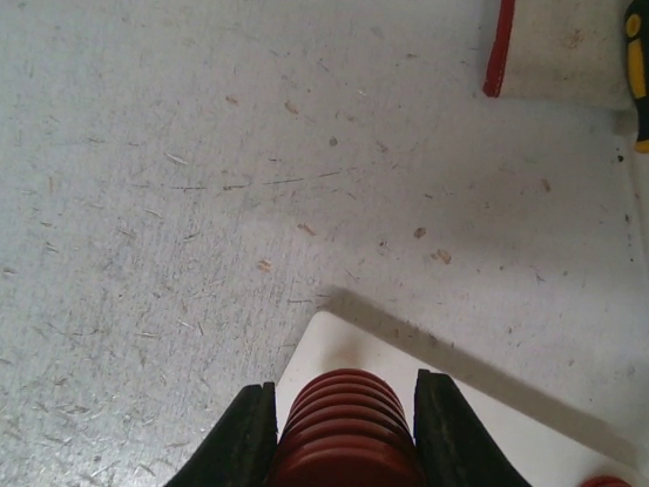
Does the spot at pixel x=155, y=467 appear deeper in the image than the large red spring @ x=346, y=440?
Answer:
Yes.
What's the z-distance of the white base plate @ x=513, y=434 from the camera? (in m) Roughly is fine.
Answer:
0.18 metres.
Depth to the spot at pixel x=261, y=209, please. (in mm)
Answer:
197 millimetres.
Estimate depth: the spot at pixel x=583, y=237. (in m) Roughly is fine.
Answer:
0.20 metres.
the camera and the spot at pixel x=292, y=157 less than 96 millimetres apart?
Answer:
No.
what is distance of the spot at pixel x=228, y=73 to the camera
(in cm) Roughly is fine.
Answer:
20 centimetres.
